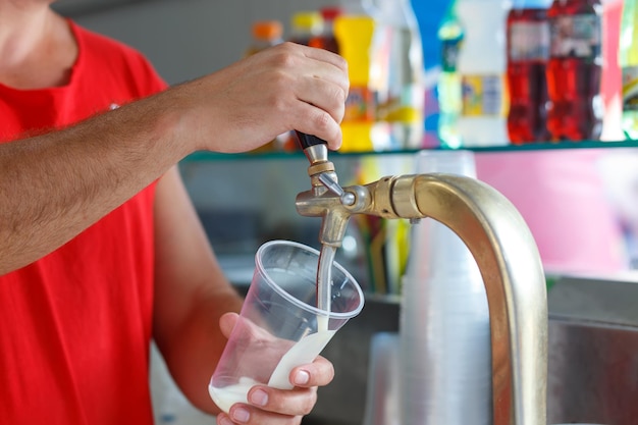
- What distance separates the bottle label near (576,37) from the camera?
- Approximately 1.36 metres.
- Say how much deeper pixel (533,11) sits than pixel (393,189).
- Approximately 0.39 metres.
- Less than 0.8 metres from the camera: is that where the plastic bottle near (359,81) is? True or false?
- False.
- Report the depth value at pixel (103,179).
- Approximately 1.10 metres.
